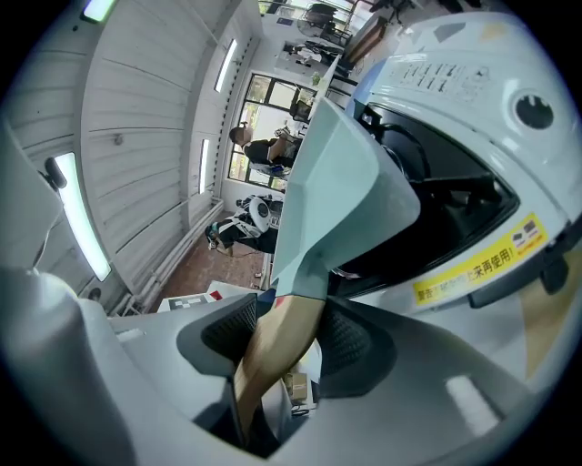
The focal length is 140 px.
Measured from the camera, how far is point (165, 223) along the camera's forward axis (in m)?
2.203

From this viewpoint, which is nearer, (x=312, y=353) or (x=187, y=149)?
(x=312, y=353)

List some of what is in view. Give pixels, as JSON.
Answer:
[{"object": "white stove", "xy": [472, 109]}, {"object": "pale green rectangular frying pan", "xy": [336, 181]}]

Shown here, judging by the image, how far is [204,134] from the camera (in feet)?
8.336

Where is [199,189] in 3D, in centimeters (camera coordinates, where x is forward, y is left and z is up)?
(267.9, 195.8, 88.9)

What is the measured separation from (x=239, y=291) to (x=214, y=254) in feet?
5.200

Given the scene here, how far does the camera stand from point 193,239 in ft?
9.474

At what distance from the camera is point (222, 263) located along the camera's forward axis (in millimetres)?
2890

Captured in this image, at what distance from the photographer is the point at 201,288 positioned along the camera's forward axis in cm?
225.5

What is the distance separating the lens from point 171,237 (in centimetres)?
250.0

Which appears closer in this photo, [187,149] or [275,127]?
[187,149]

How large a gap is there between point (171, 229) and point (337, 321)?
349.1 centimetres

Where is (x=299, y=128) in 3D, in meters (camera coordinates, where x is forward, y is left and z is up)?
(3.088, -0.279, 2.603)

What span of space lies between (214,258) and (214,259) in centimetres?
3.0

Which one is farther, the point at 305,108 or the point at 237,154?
the point at 237,154

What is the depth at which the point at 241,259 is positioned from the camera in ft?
10.339

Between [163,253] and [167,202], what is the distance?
105.4 centimetres

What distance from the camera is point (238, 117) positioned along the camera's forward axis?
3189 mm
